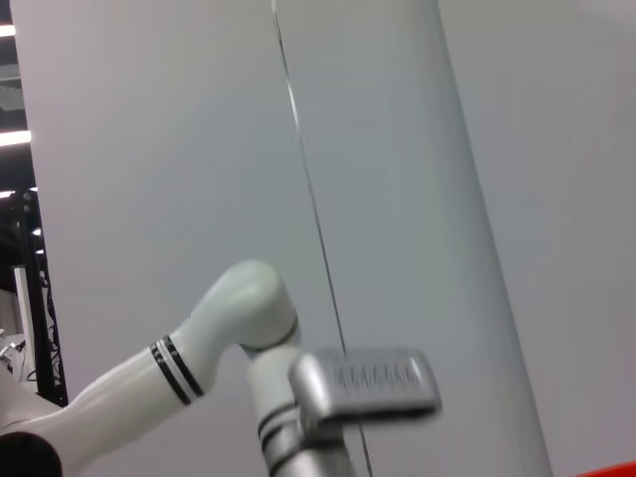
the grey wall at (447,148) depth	954 mm
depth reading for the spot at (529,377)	889 mm
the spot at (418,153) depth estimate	949 mm
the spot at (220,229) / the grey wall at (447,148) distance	378 mm
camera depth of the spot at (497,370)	904 mm
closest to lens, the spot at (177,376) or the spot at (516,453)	The spot at (177,376)
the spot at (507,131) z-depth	882 mm
